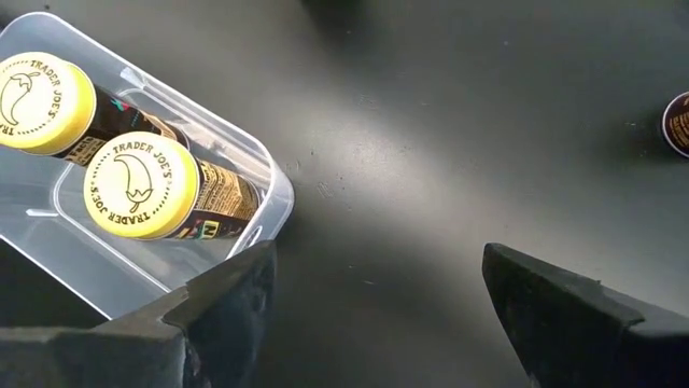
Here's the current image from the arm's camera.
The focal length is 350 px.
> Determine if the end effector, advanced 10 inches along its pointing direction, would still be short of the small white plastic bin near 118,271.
No
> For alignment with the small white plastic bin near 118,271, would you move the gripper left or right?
left
